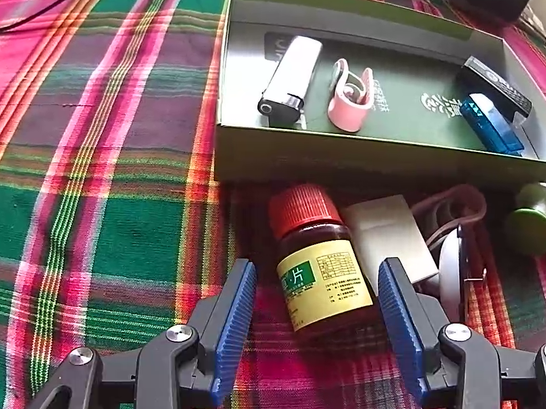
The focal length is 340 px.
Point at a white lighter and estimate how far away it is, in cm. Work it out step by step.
Pixel: (289, 83)
Edge pixels: (271, 76), (308, 87)
Size in pixels = √((308 - 271)² + (87 - 76)²) = 39 px
Actual size ≈ 2.2 cm
Depth = focal length × actual size / size in pixels = 340 × 2.2 / 39 = 19.2 cm
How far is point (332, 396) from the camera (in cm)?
11.2
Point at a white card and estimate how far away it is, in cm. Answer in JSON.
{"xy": [390, 241], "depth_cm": 13.6}
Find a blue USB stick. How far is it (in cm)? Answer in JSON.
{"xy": [491, 124], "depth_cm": 21.0}
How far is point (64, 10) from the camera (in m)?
0.203
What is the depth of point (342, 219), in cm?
13.7
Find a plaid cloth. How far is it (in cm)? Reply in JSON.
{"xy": [66, 136], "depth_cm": 14.5}
